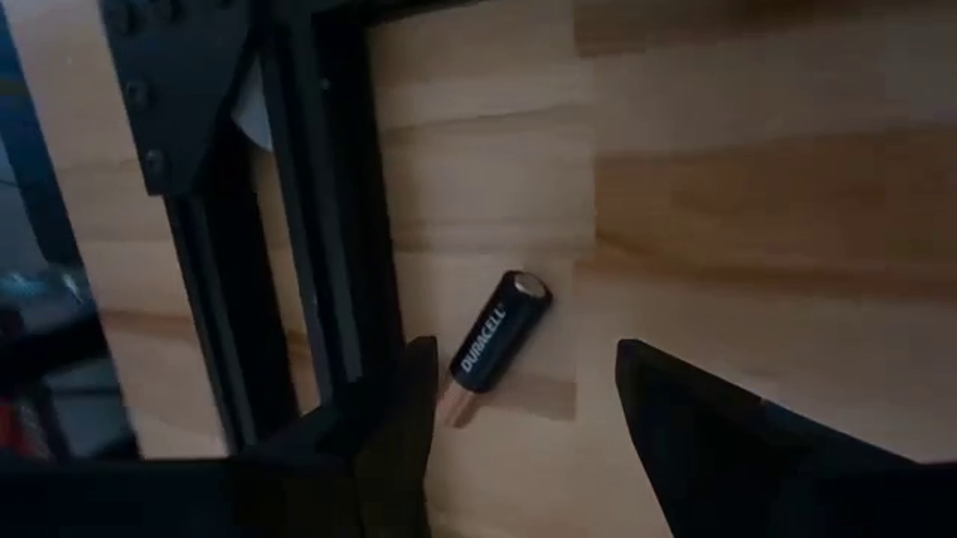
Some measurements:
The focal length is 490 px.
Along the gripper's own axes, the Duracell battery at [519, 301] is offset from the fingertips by 0.1 cm to the left, 0.8 cm up and 1.4 cm forward.
